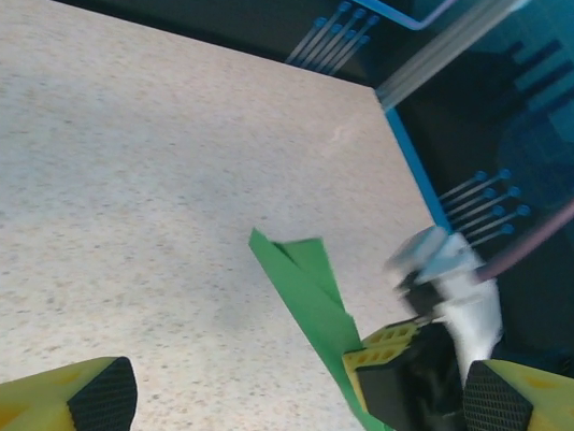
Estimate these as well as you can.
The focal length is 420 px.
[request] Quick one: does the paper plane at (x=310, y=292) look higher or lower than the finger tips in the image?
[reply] Higher.
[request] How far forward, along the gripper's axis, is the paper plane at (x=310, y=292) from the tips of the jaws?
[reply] Roughly 18.6 centimeters.
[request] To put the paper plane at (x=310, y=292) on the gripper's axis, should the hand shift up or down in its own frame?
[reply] Down.
